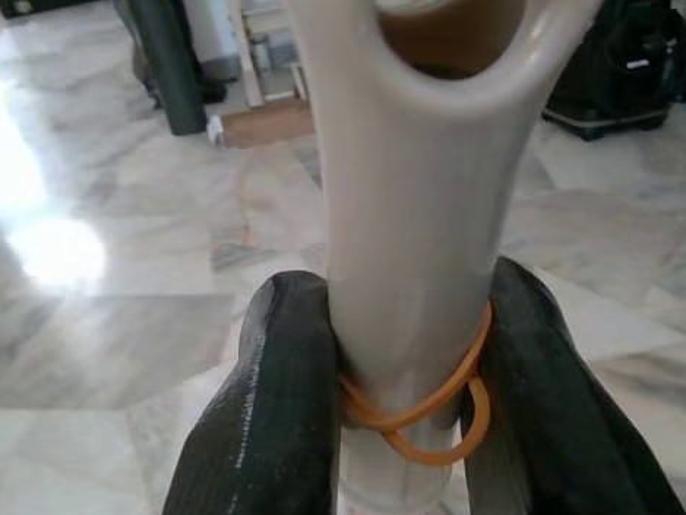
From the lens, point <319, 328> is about 7.2 cm away.
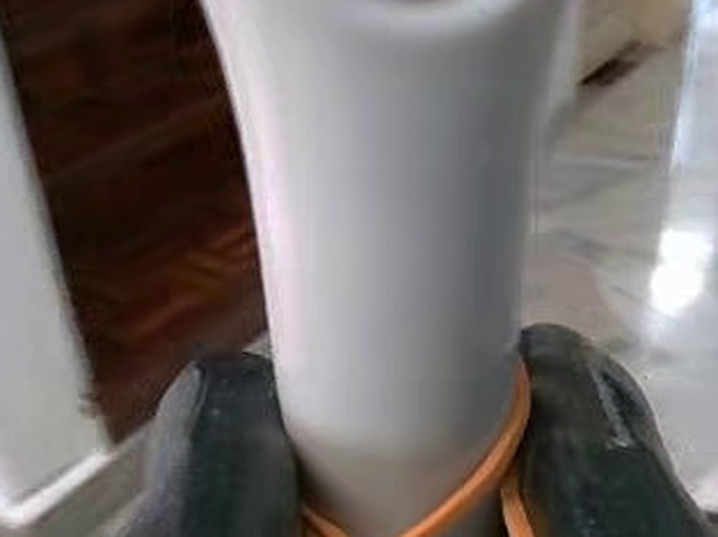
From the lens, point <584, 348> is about 8.2 cm away.
